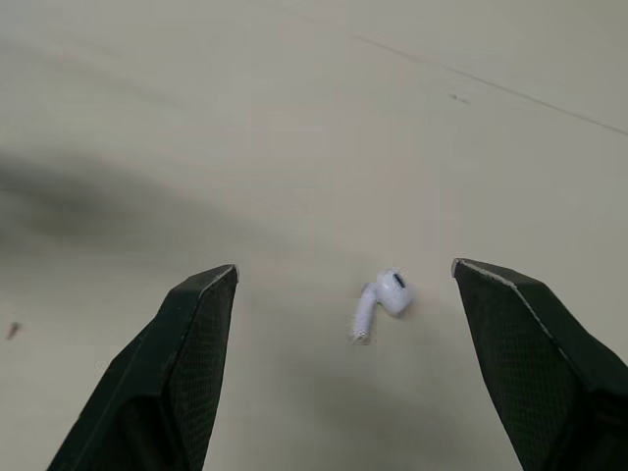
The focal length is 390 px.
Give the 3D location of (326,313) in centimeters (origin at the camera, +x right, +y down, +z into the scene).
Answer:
(0.4, 3.0, 15.0)

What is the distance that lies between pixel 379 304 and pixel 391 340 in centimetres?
1.6

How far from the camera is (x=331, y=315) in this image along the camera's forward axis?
0.149 meters

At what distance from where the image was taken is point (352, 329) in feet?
0.480

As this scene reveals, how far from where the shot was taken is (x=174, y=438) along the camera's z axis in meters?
0.061

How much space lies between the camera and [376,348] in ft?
0.461

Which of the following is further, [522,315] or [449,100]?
[449,100]

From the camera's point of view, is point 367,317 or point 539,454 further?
point 367,317

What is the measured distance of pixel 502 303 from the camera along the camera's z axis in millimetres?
76

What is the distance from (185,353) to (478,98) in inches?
9.10

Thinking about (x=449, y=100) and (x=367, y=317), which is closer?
(x=367, y=317)

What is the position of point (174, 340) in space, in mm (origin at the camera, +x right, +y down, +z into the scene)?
(-24, 17, 64)

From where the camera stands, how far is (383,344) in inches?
5.58

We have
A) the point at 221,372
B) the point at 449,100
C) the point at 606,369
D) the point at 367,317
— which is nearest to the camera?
the point at 606,369

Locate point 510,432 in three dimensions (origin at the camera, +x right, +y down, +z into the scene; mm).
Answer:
(38, 37, 73)

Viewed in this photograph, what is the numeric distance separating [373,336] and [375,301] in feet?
0.050

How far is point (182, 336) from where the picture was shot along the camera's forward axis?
0.065 meters

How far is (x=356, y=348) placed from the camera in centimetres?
14.0

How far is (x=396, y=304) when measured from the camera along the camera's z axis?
15.2cm

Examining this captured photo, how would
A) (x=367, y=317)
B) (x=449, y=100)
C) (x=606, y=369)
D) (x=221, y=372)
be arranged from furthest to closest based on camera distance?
(x=449, y=100)
(x=367, y=317)
(x=221, y=372)
(x=606, y=369)

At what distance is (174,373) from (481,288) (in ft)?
0.217
